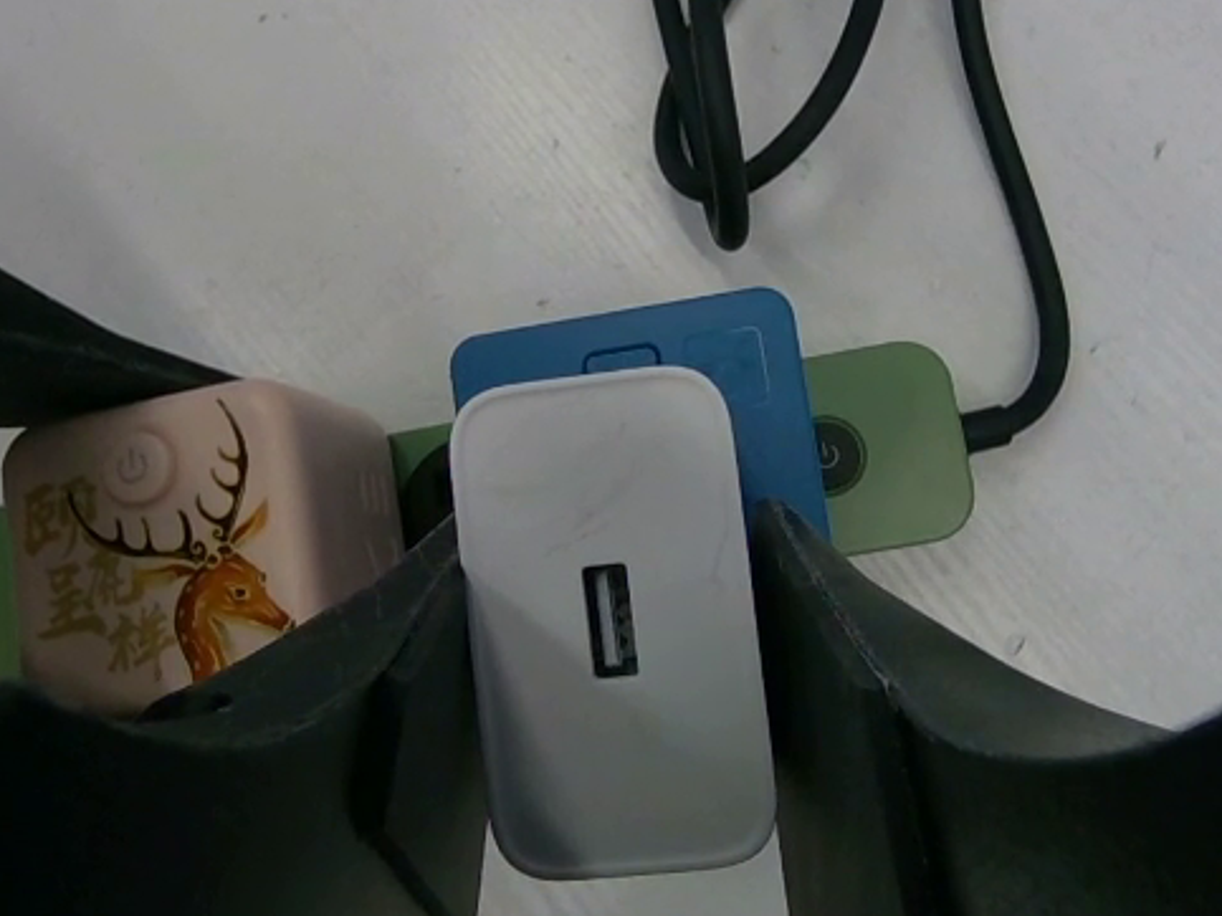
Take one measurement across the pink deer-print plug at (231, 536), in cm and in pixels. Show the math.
Real size ≈ 7.4 cm
Edge pixels: (17, 585), (397, 498)
Size in pixels = √((397 - 17)² + (585 - 498)²) = 390 px
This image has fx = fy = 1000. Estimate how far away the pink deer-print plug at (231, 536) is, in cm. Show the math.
Depth = focal length × real size / size in pixels = 1000 × 7.4 / 390 = 19.0 cm
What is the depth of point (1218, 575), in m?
0.235
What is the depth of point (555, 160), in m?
0.267
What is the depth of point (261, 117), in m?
0.278
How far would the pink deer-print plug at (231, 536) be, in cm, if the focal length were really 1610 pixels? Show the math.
Depth = focal length × real size / size in pixels = 1610 × 7.4 / 390 = 30.5 cm
